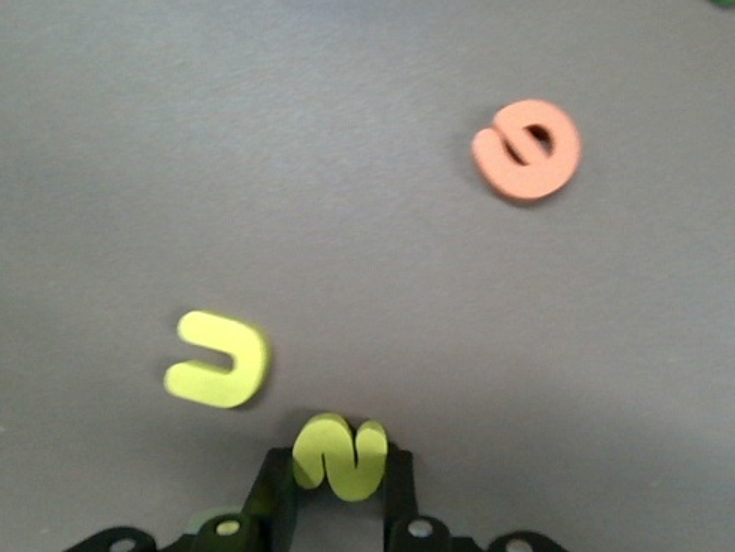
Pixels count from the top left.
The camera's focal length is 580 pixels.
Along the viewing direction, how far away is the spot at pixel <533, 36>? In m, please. 0.158
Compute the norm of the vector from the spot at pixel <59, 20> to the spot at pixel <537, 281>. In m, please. 0.153
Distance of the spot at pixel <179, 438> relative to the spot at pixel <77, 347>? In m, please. 0.038
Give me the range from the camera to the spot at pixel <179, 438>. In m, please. 0.162
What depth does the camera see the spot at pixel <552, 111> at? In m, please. 0.150
